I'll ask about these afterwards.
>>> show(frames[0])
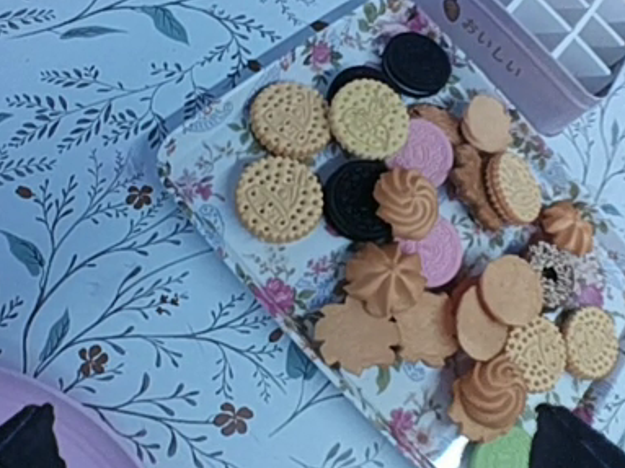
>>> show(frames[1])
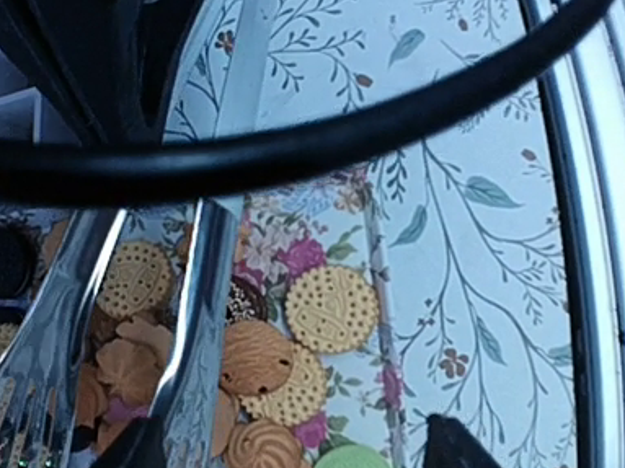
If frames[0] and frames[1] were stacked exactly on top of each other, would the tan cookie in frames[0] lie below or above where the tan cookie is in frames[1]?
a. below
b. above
b
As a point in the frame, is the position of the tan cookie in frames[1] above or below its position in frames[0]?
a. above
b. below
b
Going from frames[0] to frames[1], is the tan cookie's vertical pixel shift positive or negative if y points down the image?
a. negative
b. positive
b
